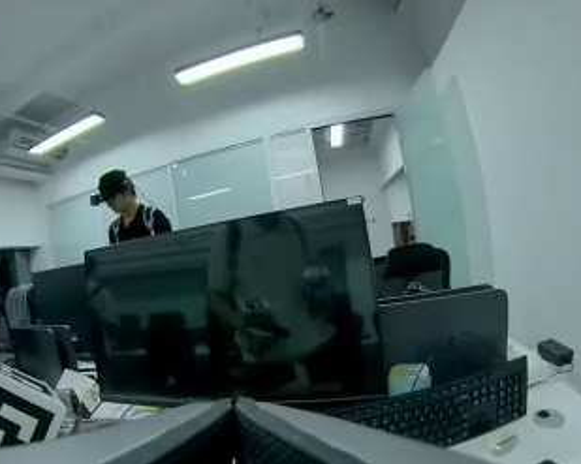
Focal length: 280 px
> please estimate depth for the spot at pixel (19,156)
Tell me briefly.
Approximately 2.74 m.
> What's the range from the camera to the spot at pixel (204,14)? Tell me briefly.
I'd say 2.35 m.
> From where this photo was taken, how far away is the spot at pixel (89,342)? Tell me briefly.
I'd estimate 0.89 m.
> At what distance from the camera does the spot at pixel (235,198) appear? Tell me briefly.
It's 3.01 m away.
> Find out if the spot at pixel (416,335) is farther than 1 m from the camera
Return a boolean.
False
> How far back from the lens is the spot at pixel (70,98)? Tell me briefly.
2.73 m or so.
